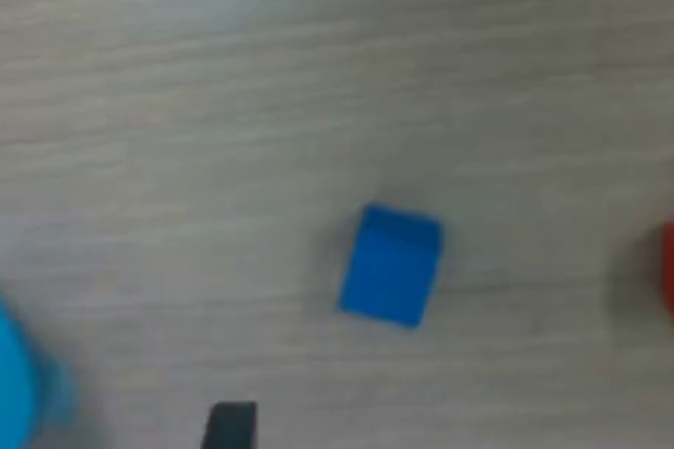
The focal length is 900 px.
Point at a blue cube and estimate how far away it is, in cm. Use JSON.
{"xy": [396, 252], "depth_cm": 26.1}
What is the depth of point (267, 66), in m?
0.282
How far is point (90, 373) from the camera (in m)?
0.309
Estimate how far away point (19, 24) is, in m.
0.288
